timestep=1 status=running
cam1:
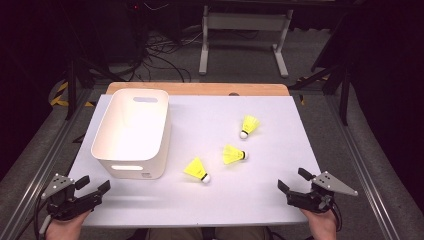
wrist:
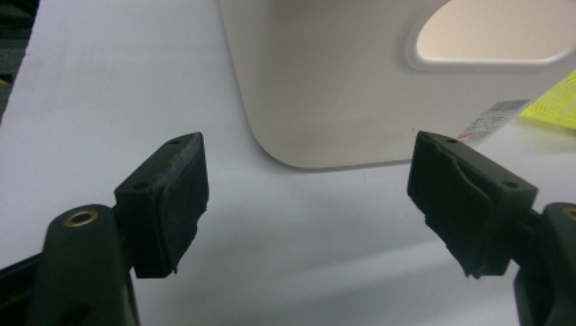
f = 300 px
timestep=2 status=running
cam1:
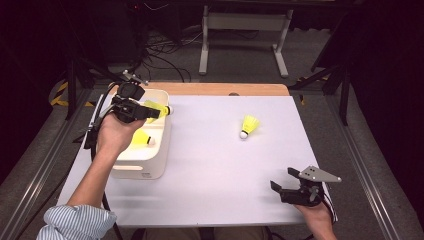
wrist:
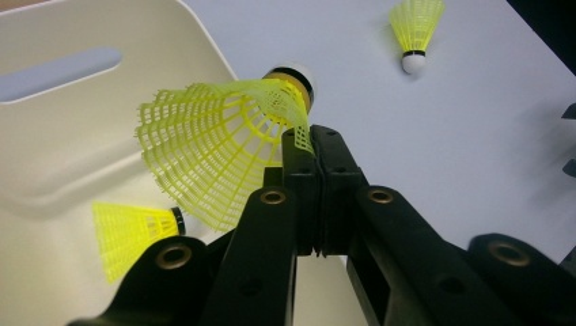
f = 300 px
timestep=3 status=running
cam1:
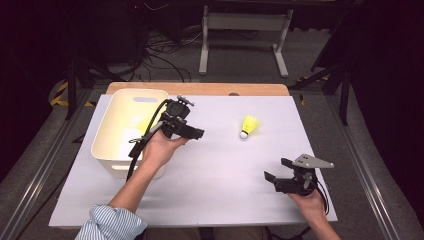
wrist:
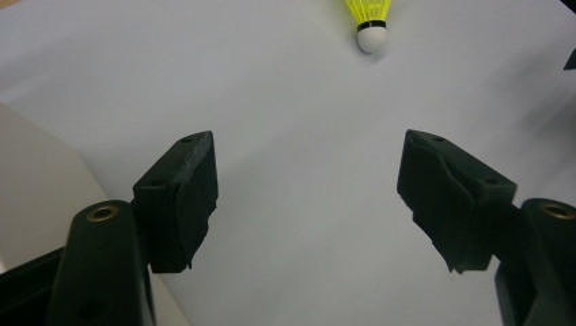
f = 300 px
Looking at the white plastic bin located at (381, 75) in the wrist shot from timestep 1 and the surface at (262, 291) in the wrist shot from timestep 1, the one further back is the surface at (262, 291) in the wrist shot from timestep 1.
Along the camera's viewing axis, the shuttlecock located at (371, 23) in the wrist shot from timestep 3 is 0.266 meters out.
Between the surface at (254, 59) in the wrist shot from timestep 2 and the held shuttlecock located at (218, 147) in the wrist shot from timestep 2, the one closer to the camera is the held shuttlecock located at (218, 147) in the wrist shot from timestep 2.
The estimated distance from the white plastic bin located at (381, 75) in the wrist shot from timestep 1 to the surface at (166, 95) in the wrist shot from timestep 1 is 0.139 meters.
